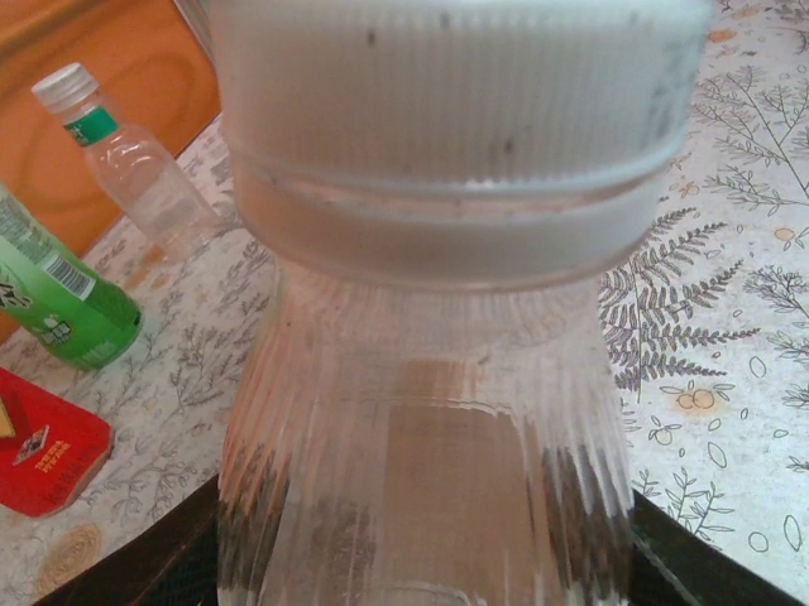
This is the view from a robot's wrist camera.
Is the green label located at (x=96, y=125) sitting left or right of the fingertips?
From what I can see, left.
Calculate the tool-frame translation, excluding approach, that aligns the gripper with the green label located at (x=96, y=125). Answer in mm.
You'd move 237 mm left and 28 mm up.
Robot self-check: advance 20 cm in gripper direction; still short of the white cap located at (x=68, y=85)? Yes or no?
yes
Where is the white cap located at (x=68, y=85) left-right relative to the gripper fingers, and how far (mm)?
246 mm left, roughly.
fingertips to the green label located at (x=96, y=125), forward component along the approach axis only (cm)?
31.4 cm along the approach axis.
